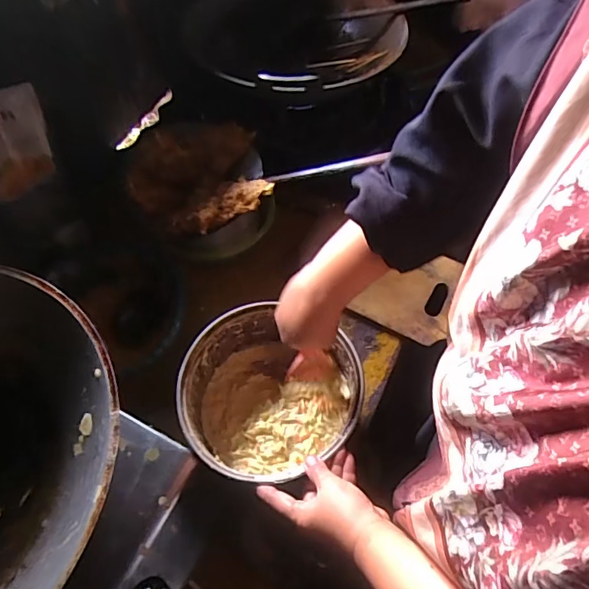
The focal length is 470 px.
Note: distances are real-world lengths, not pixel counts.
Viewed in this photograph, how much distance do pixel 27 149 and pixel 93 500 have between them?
457mm

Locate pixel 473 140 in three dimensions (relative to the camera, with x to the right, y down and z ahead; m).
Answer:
(0.139, -0.120, 0.366)

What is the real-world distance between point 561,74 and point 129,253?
24.15 inches

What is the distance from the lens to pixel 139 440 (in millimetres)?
513

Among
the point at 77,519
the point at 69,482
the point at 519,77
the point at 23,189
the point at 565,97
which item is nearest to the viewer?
the point at 565,97

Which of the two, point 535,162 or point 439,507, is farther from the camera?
point 439,507

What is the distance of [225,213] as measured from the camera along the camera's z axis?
2.156 ft

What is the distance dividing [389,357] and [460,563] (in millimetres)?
376

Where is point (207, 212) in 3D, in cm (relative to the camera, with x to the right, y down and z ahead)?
(-11.9, -11.3, 64.7)

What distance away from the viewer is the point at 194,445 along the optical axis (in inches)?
20.05

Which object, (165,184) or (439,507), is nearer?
(439,507)

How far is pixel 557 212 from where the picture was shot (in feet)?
0.839

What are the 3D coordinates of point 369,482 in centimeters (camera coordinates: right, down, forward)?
(13.5, 33.5, 84.9)

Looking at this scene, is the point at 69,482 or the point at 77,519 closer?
the point at 77,519

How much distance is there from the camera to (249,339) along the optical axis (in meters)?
0.647

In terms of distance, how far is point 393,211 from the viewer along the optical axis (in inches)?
16.05

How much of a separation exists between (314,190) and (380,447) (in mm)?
477

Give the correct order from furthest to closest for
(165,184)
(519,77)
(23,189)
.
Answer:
(165,184)
(23,189)
(519,77)

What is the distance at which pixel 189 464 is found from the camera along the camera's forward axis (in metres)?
0.507

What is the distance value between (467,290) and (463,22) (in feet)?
2.888

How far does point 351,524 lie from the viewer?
0.415 m

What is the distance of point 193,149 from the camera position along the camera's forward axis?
0.728m

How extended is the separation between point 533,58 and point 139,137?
0.789 meters
